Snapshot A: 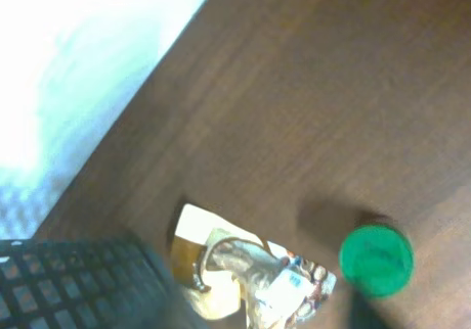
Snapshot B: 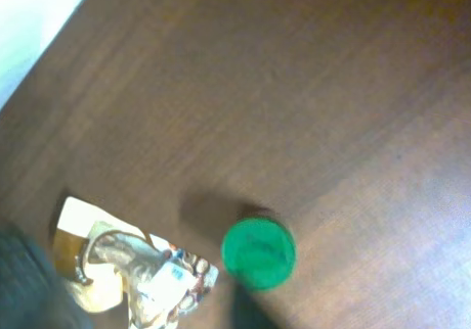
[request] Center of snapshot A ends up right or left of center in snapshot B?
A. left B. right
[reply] A
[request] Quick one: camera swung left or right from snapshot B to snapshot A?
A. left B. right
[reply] A
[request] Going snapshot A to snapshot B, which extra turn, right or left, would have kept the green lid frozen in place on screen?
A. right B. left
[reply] B
